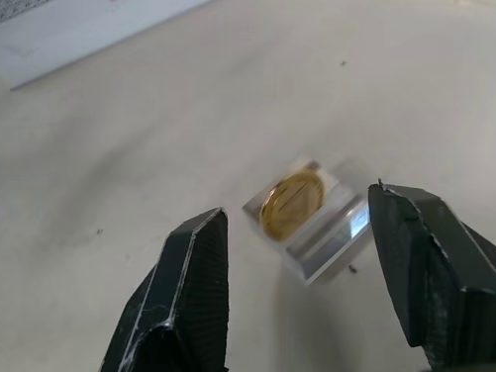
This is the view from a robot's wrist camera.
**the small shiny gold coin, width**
roughly 1.4 cm

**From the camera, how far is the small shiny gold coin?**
12.4 cm from the camera.

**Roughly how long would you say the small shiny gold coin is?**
Best guess, 2.4 cm.

